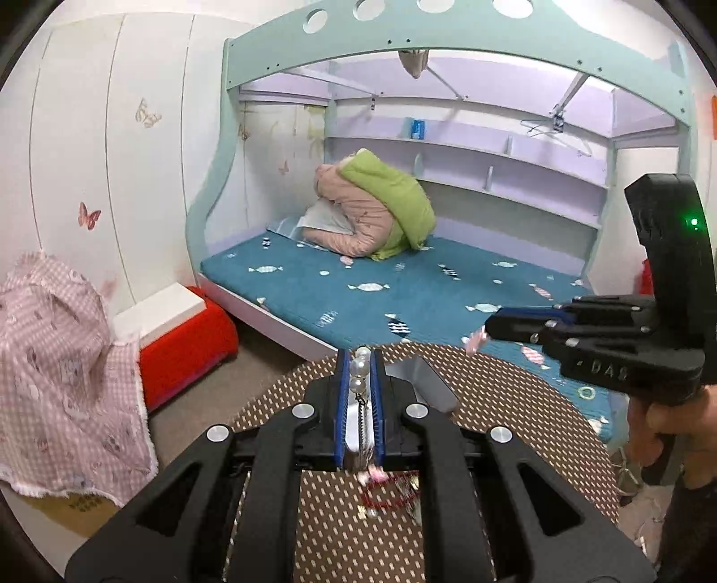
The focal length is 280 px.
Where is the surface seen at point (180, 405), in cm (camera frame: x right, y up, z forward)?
(-82.8, -54.2, 99.2)

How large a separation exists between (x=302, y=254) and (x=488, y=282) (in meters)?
0.963

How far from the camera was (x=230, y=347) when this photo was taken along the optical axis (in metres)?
1.241

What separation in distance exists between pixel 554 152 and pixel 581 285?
785 mm

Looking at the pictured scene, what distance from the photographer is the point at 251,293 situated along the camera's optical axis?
1097mm

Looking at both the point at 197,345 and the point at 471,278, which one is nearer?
the point at 197,345

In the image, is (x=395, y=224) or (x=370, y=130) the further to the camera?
(x=370, y=130)

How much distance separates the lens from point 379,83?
1.465 meters

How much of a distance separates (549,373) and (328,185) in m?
1.326

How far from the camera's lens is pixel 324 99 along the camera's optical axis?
5.276 feet

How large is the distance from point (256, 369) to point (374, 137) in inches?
60.57

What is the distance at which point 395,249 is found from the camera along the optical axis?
1458mm

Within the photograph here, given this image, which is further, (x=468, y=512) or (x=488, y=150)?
(x=488, y=150)

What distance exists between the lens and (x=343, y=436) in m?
0.073

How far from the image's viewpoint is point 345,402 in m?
0.085

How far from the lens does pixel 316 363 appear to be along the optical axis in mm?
418

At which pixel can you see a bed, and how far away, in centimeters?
(403, 296), 112.7 centimeters

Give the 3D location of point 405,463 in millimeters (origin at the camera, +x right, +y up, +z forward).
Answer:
(13, -49, 65)

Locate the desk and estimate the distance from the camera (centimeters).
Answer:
[516,404], 34.6 centimeters
